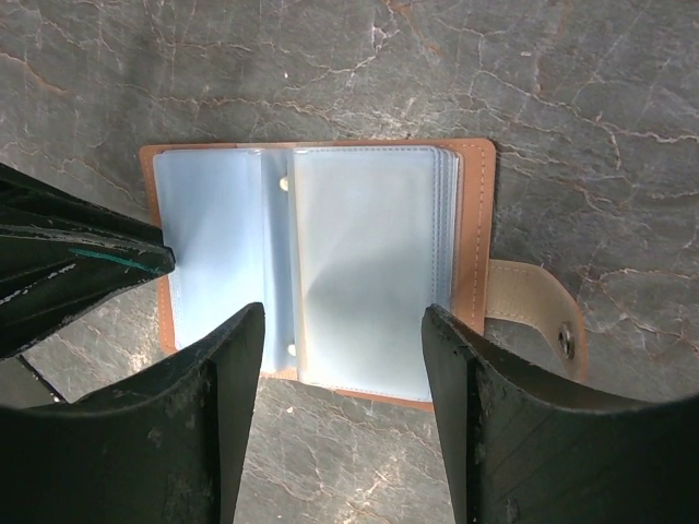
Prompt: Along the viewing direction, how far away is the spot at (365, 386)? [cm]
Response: 17.7 cm

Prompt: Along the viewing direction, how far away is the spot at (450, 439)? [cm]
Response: 11.2 cm

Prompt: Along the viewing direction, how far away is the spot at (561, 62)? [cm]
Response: 13.0 cm

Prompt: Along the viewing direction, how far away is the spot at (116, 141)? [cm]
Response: 21.0 cm

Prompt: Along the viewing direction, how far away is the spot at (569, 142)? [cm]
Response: 13.4 cm

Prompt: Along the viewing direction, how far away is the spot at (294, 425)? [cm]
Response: 20.6 cm

